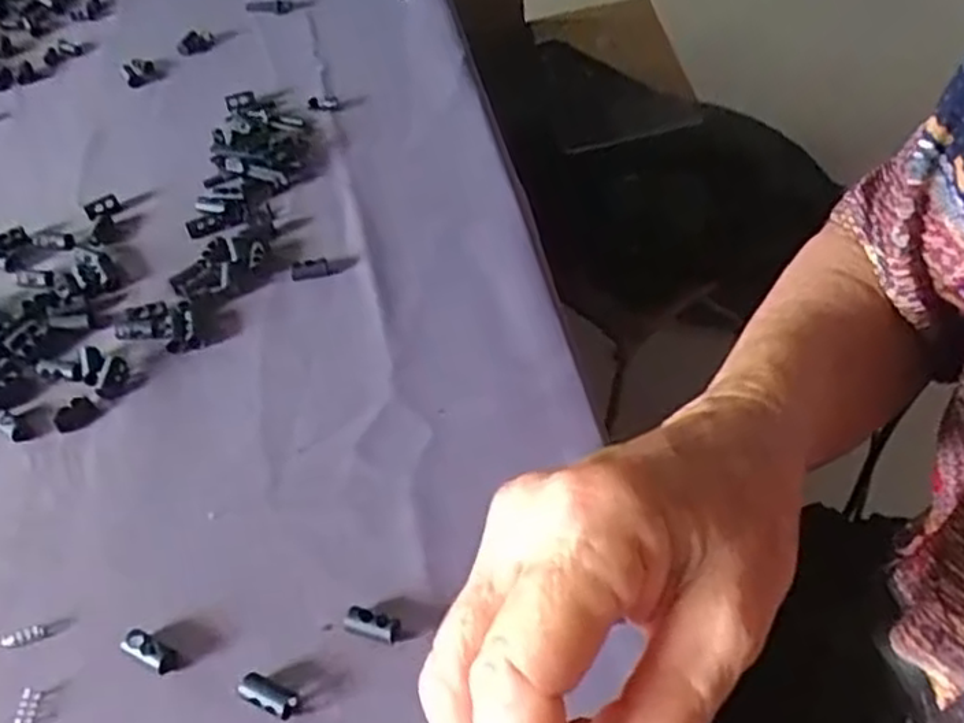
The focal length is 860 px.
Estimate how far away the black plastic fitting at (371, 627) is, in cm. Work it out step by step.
Edges: (345, 615), (399, 633)
Actual span ~ 1.9 cm
Apparent span = sqrt((399 - 345)**2 + (633 - 615)**2) = 57 px
Depth = focal length * actual span / apparent span = 860 * 1.9 / 57 = 28.7 cm
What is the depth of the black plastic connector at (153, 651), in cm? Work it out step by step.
Edges: (125, 635), (177, 667)
Actual span ~ 2.1 cm
Apparent span = sqrt((177 - 125)**2 + (667 - 635)**2) = 61 px
Depth = focal length * actual span / apparent span = 860 * 2.1 / 61 = 29.6 cm
